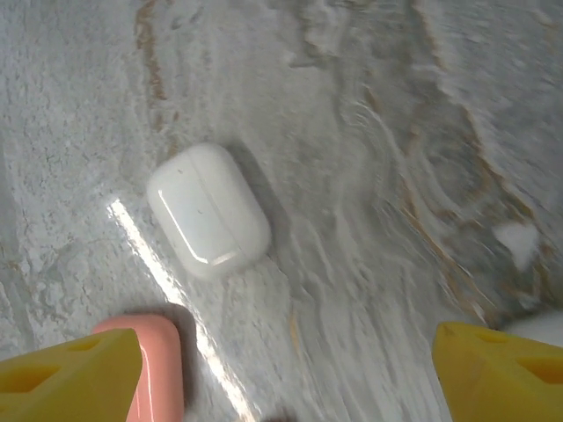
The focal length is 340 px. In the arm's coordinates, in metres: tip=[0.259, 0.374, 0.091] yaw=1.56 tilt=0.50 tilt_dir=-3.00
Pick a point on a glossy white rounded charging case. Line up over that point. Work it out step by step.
Glossy white rounded charging case: at (208, 211)
Going straight down, the gripper lands at: (298, 292)
Offset right in the picture ~ -0.037 m
Offset up in the picture ~ 0.040 m
Picture right, in the arm's axes = (cos(yaw), sin(yaw)) = (cos(1.56), sin(1.56)) = (0.011, 1.000)
Picture up, in the arm's axes = (-sin(yaw), cos(yaw)) = (-1.000, 0.011)
Move = offset right * picture right + offset up * picture up = -0.037 * (0.011, 1.000) + 0.040 * (-1.000, 0.011) = (-0.040, -0.037) m
Goal = tip + move = (0.259, 0.374) + (-0.040, -0.037) = (0.219, 0.337) m
Length of the move = sqrt((-0.040)**2 + (-0.037)**2) = 0.054 m
Lined up already (within 0.02 m)? 0.054 >= 0.02, so no
